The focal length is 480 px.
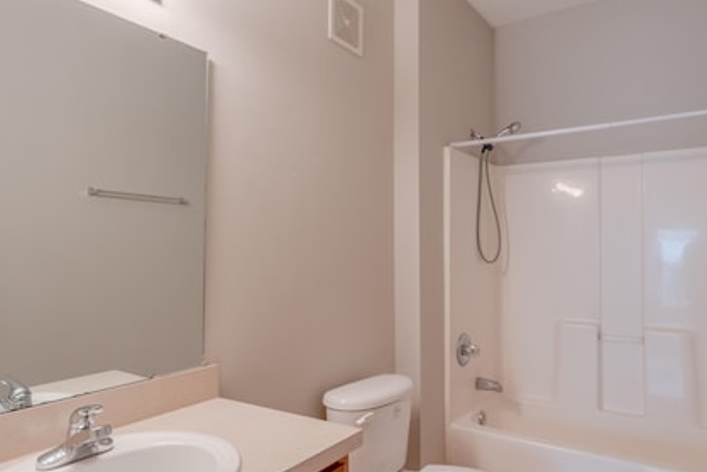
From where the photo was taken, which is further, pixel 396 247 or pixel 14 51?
pixel 396 247

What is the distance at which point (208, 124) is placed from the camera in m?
1.51

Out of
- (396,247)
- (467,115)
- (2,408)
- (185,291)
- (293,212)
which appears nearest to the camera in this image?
(2,408)

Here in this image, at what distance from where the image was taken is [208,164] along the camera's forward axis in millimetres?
1504

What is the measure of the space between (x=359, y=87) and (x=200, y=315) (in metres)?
1.21

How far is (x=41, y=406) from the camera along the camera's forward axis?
1.06 meters

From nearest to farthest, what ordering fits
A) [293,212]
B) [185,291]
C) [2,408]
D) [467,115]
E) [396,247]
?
[2,408], [185,291], [293,212], [396,247], [467,115]

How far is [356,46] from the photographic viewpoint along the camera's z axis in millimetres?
2097

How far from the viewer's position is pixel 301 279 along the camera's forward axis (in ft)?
5.87

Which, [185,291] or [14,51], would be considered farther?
[185,291]

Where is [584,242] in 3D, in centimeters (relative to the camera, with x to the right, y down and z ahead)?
(130, 4, 270)

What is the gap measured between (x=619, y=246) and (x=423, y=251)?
1.17 metres

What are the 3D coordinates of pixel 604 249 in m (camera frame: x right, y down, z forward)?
(1.38, 0.08, 2.64)

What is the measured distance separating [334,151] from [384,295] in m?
0.69

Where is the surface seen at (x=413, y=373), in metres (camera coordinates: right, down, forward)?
(0.28, 0.63, 2.18)

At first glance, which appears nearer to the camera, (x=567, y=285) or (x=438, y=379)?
(x=438, y=379)

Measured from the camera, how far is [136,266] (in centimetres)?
131

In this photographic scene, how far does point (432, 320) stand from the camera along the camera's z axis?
7.48 feet

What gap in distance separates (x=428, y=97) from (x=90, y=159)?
5.21 feet

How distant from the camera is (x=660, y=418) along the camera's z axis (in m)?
2.42

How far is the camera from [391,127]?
7.57 feet

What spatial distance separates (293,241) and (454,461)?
144cm

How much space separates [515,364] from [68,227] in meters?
2.49
